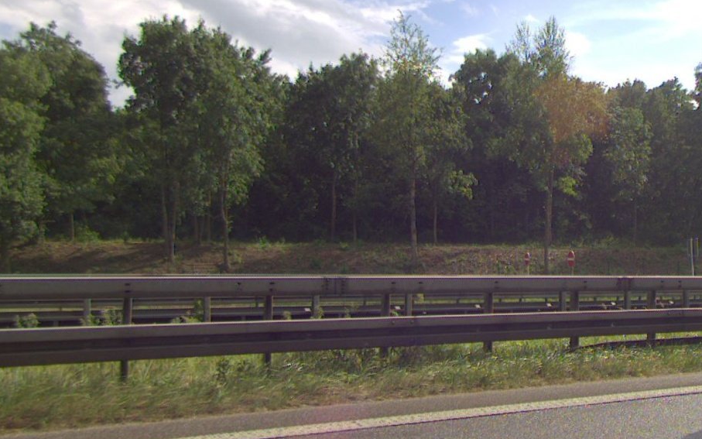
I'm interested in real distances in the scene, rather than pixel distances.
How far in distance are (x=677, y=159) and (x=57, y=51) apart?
4928 cm

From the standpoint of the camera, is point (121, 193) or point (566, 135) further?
point (121, 193)

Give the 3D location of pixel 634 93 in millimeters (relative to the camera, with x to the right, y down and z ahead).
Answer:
(28649, -12458, 74336)

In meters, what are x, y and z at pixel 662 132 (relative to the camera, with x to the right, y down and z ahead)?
(28.10, -7.72, 65.79)

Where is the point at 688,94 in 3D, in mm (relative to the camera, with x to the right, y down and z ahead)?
(30608, -11036, 65768)

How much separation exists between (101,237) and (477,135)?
30.1 meters

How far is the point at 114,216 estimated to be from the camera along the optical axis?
2659 inches

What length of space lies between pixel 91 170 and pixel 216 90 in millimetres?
11796

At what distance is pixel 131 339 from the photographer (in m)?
7.32

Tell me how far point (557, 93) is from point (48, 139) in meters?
32.6

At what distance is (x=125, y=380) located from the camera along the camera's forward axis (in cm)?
737

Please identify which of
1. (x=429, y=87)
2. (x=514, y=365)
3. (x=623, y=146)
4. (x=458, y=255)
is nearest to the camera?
(x=514, y=365)

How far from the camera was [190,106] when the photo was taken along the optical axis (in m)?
49.6

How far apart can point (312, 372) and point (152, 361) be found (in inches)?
69.2

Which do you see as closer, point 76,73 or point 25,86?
point 25,86

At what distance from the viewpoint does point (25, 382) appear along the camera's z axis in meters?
7.17

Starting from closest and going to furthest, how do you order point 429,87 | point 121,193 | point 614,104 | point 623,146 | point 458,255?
point 458,255
point 429,87
point 623,146
point 614,104
point 121,193

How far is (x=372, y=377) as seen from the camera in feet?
25.4

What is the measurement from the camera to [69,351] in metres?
7.06

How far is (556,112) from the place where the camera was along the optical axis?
52.3m

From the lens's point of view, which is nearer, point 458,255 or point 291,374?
point 291,374

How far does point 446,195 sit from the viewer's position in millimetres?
62529

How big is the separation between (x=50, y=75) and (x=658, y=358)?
52205 mm
